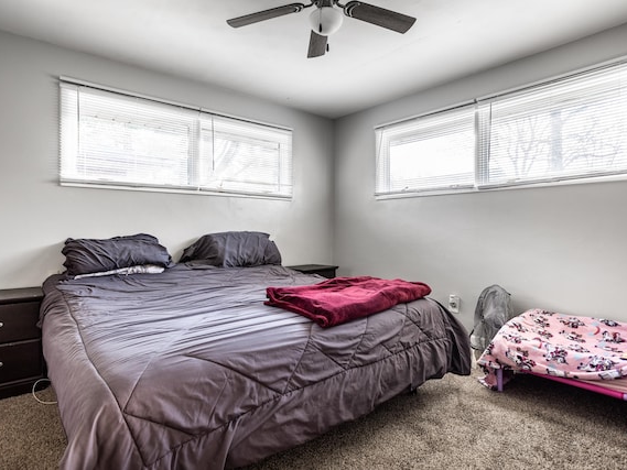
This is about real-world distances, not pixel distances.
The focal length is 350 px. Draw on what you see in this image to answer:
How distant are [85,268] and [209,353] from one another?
174 centimetres

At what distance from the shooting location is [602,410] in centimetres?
203

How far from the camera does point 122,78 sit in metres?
2.96

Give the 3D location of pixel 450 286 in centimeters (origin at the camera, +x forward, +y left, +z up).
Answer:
(338, -129, -49)

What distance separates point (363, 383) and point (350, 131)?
3.38 m

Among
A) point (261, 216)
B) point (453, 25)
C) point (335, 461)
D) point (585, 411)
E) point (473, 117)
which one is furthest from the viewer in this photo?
point (261, 216)

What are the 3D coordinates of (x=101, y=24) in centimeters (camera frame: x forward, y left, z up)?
(240, 146, 145)

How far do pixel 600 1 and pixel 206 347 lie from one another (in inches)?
117

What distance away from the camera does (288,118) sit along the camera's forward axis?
4091 millimetres

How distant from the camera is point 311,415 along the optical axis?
1362 mm

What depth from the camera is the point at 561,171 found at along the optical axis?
2.74 m

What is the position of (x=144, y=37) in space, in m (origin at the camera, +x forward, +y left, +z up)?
(2.57, 1.24, 1.45)

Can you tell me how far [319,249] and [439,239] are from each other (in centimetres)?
149

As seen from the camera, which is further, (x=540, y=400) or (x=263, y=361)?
(x=540, y=400)

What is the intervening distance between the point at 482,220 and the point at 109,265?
3042 millimetres

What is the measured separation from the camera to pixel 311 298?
1704 mm

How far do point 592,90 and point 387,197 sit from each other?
1.88 metres

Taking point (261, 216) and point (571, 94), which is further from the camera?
point (261, 216)

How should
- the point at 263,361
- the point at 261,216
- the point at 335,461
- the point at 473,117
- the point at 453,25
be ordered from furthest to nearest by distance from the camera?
the point at 261,216, the point at 473,117, the point at 453,25, the point at 335,461, the point at 263,361

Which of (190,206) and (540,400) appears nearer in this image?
(540,400)

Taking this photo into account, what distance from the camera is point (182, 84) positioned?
329 cm

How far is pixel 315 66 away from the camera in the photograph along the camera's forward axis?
10.1 feet

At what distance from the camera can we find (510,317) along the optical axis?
2868mm
